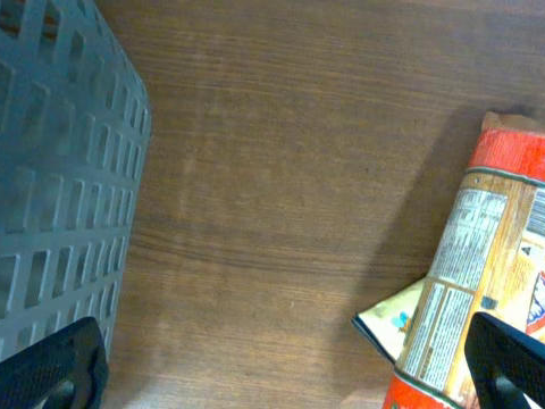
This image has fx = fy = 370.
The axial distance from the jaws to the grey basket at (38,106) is 0.095m.
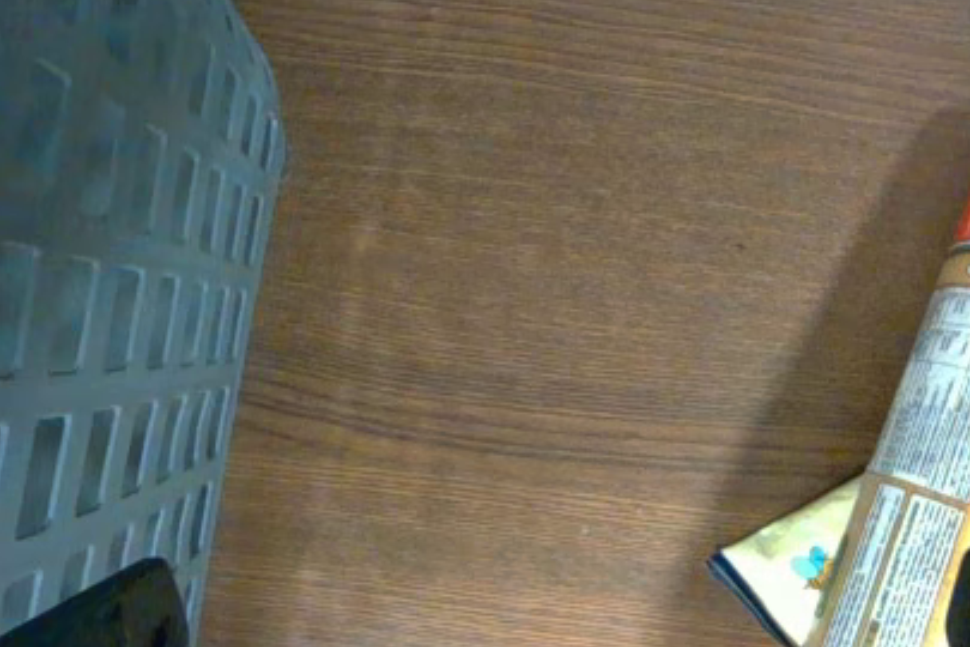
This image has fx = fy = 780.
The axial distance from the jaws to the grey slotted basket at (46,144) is 0.107m.
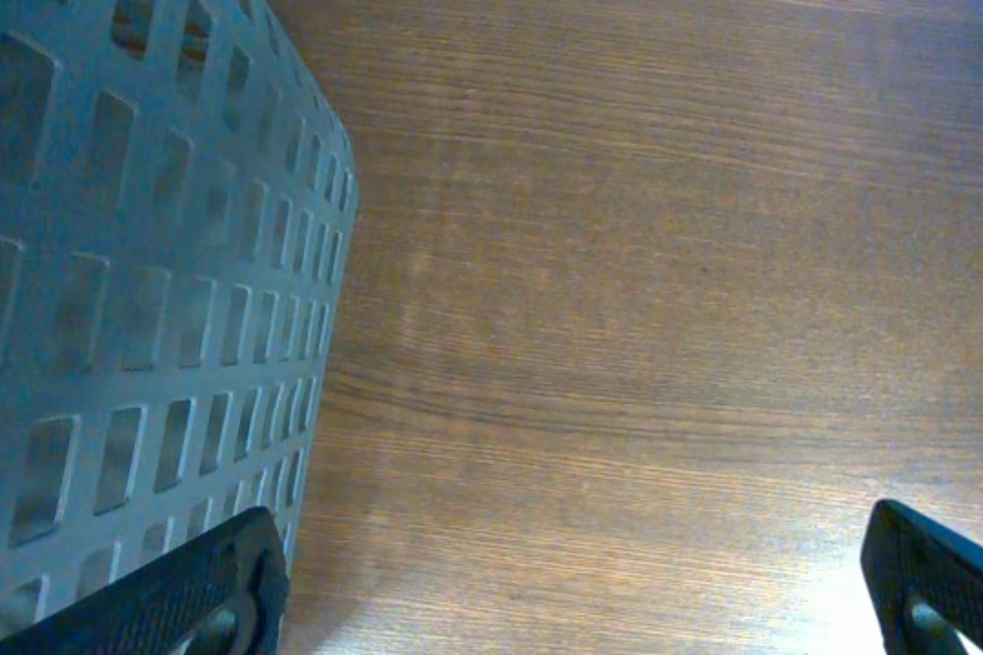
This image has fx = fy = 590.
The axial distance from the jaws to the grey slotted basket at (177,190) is 0.108m.
